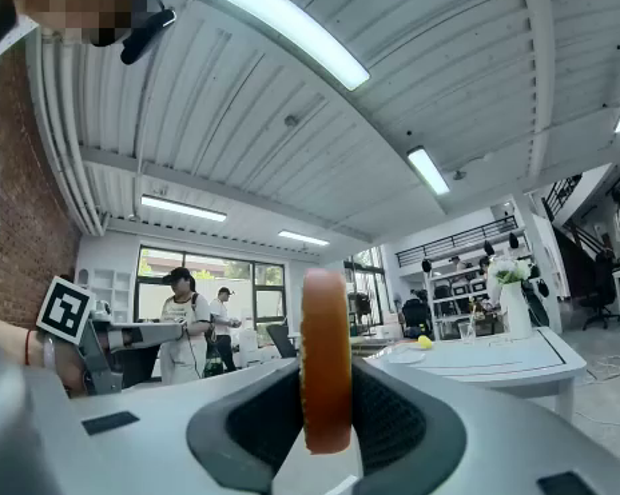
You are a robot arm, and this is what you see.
For this image, determine the depth of the spot at (461,306). Answer in a sentence.
Answer:
I'd estimate 3.28m.
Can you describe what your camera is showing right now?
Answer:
Your gripper is holding an orange, rounded object in a bright workshop-like room with a white table, windows and people in the background.
Please report the distance between the lens and the spot at (400,186). Tell me briefly.
Answer:
Somewhere near 3.03m.
ok so the point at (487,363) and the point at (426,342), which one is further away from the camera in this shot
Answer in a sentence.
Answer:
The point at (426,342) is more distant.
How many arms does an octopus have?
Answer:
Eight
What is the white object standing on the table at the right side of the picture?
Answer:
A vase with flowers
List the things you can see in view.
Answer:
Gripper, orange object, table, vase, flowers, people, windows, ceiling lights, shelves, brick wall
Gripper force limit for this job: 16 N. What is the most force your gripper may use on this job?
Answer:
16 N
